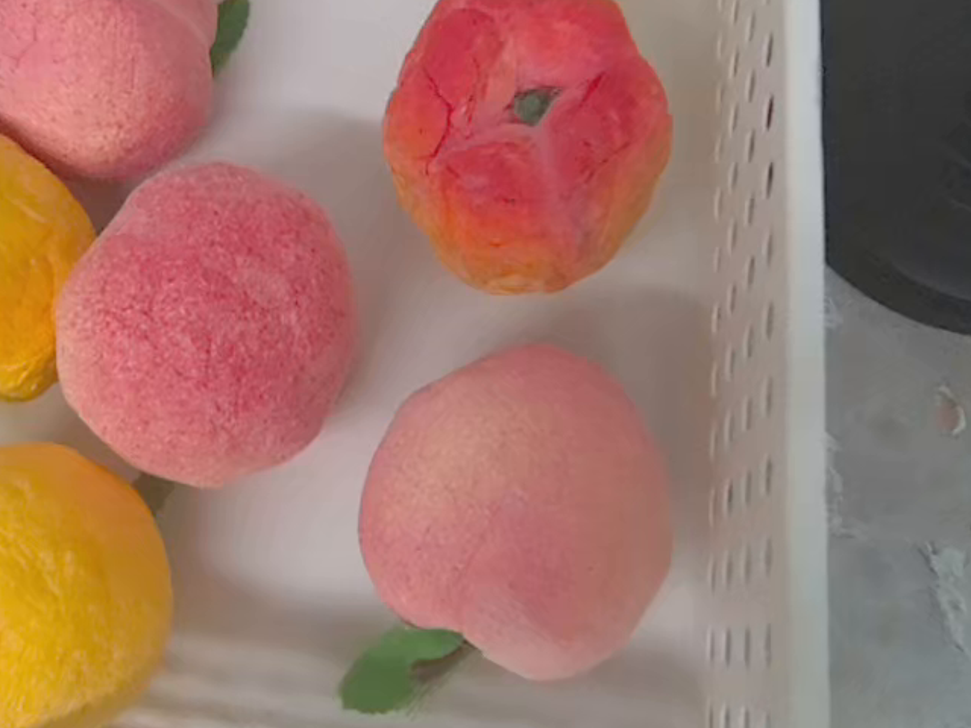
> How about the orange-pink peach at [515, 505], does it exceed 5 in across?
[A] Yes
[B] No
[B] No
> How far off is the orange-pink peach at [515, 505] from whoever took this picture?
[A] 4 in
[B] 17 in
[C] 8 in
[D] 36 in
[C] 8 in
